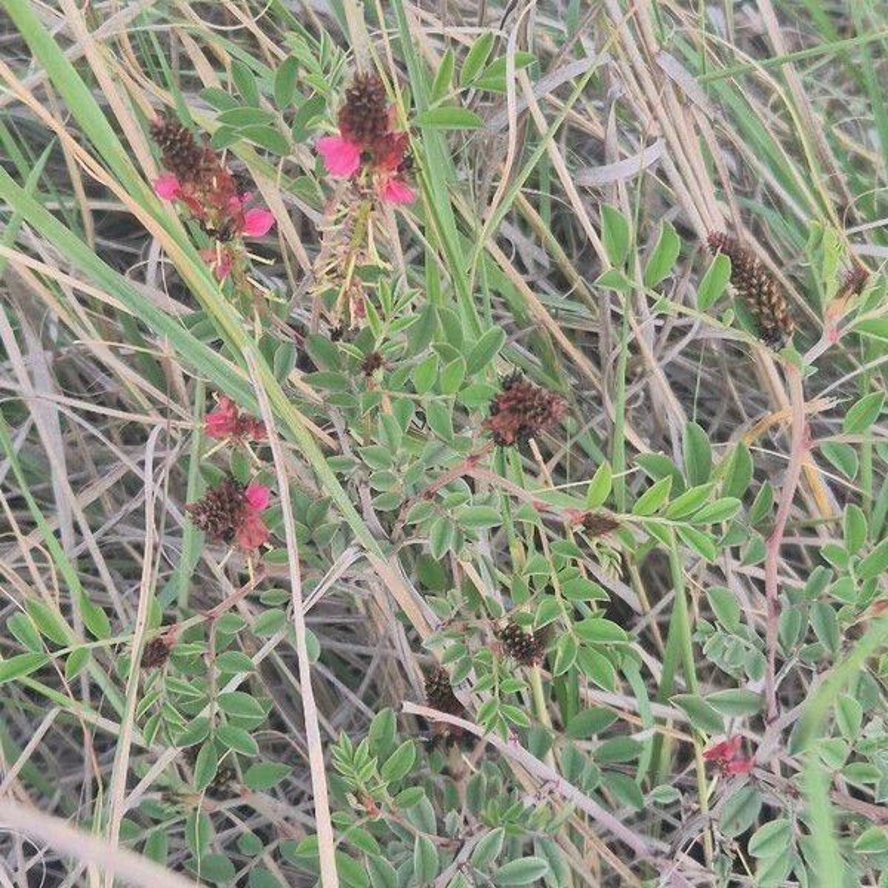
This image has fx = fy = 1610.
- Determine the physical width of the pink flower cluster near x=369, y=141. Use centimeters. Format: JSON
- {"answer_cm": 2}
